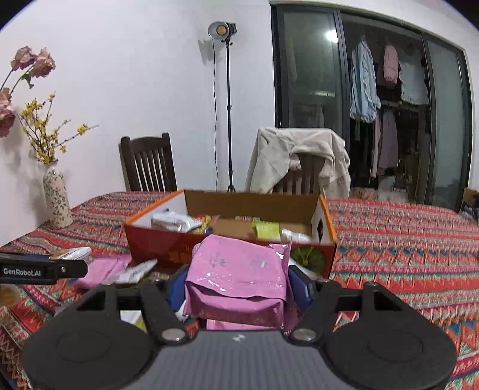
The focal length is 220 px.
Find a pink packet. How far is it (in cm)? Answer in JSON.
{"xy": [235, 282], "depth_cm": 11.4}
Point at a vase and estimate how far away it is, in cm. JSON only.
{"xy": [54, 183], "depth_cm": 44.0}
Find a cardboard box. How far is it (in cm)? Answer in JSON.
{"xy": [296, 213], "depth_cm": 48.2}
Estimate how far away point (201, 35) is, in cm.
140.8
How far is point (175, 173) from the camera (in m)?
1.356
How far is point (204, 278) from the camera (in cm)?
11.2
